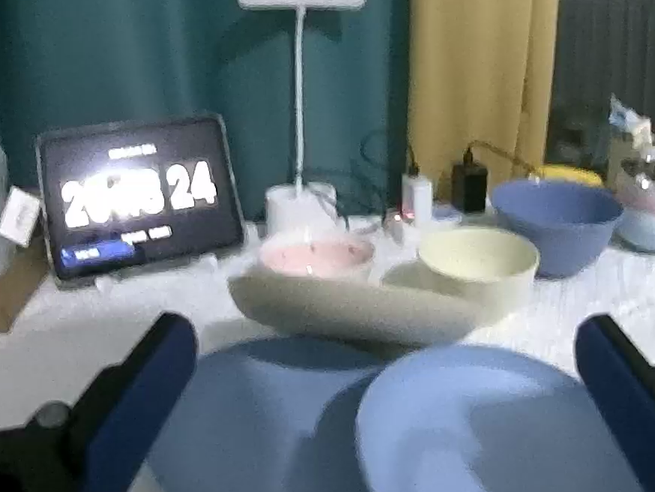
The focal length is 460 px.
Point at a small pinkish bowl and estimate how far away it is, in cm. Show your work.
Location: (299, 251)
Endpoints: (260, 251), (374, 256)
Size in pixels = √((374 - 260)² + (256 - 251)²) = 114 px
Actual size ≈ 11.9 cm
Distance = focal length × actual size / size in pixels = 460 × 11.9 / 114 = 48.0 cm
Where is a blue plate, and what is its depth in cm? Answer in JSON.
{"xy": [490, 458], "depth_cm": 26.0}
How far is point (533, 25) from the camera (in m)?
0.607
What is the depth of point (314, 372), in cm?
35.0
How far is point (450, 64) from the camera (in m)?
0.604
